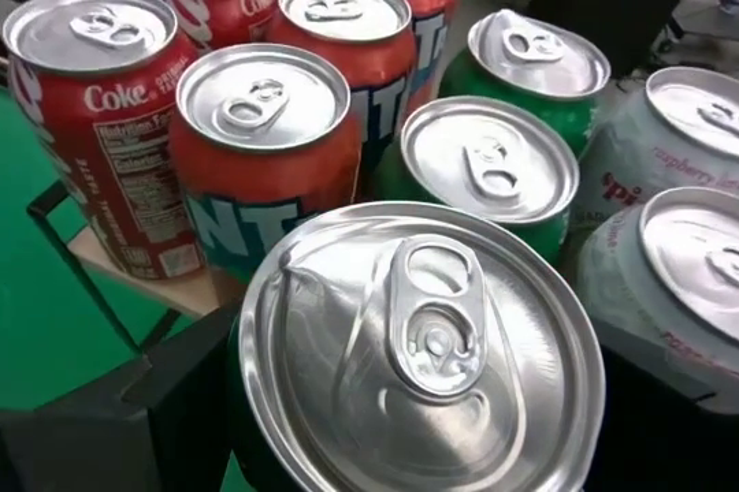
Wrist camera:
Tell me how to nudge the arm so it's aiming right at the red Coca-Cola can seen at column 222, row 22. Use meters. left by 0.067 and up by 0.077
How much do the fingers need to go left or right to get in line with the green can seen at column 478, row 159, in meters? right by 0.024
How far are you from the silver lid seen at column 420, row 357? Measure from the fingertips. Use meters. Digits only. 0.039
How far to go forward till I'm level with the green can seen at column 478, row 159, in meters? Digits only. 0.034
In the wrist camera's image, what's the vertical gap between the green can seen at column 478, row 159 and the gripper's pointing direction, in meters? up by 0.033
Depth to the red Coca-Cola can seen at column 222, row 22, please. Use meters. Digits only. 0.182
